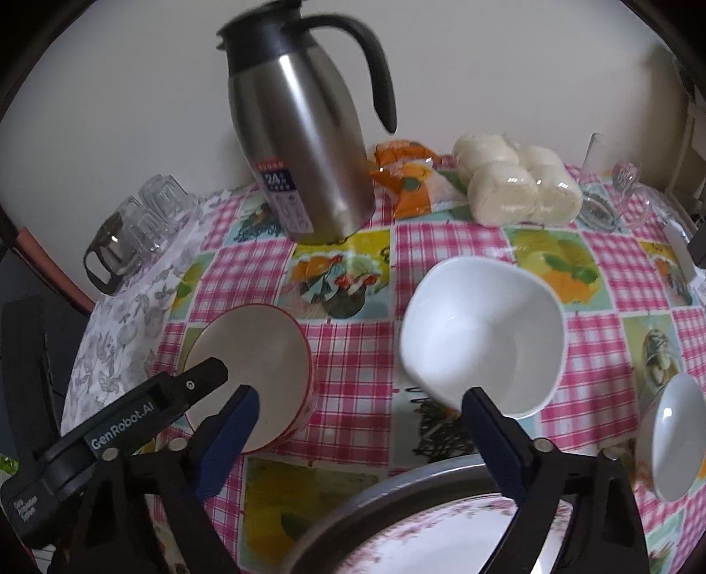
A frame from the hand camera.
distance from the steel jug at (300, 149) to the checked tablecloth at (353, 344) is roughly 18 cm
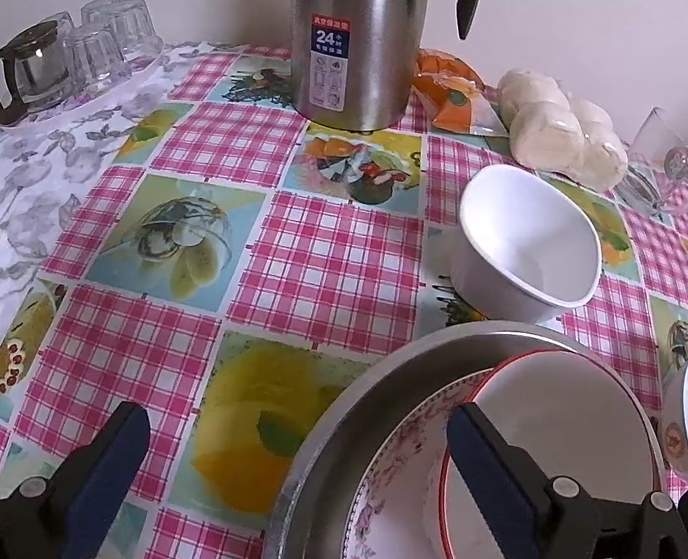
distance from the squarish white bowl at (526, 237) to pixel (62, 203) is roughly 40 cm
